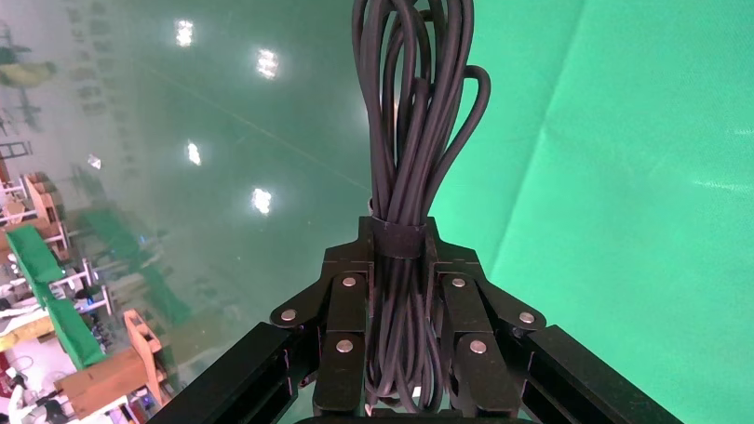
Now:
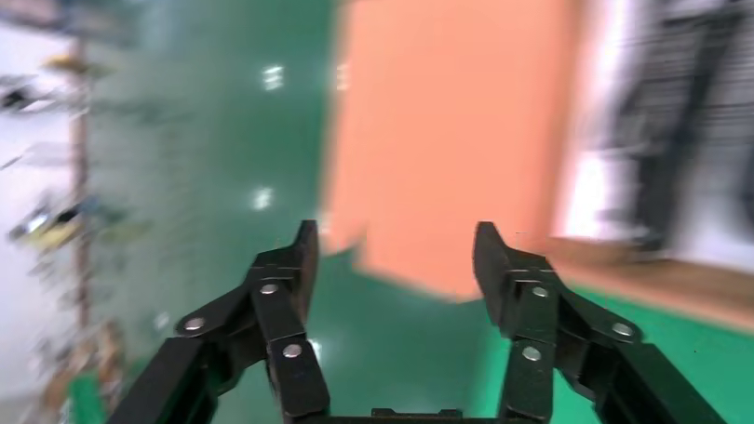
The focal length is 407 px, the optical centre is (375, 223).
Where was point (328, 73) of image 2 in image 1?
out of view
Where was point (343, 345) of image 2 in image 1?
[302, 53]
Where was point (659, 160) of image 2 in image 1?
out of view
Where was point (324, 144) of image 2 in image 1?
out of view
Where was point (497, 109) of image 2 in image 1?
out of view
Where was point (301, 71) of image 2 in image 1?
out of view
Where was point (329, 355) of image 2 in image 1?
[287, 72]
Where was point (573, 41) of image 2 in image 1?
out of view
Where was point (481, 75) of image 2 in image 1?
out of view
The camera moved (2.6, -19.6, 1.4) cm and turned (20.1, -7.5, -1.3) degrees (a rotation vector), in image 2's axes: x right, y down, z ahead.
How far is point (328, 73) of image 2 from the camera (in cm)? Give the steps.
In image 1: out of view, so can't triangulate
Depth ≈ 52.8 cm
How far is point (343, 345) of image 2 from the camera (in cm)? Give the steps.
In image 1: (302, 53)
Lens distortion: small
With the camera's turn undone = (302, 53) rotated by (-20.1, 7.5, 1.3) degrees = (362, 205)
Disparity in y = 205 − 345 = -140 px
Pixels from centre = 205 − 223 = -18 px
Depth = (focal length × move down − pixels from centre × move ahead) ÷ disparity = (407 × (-19.6) − (-18) × 1.4) ÷ (-140) = (-7977.2 − (-25.2)) ÷ (-140) = -7952 ÷ (-140) = 56.8 cm
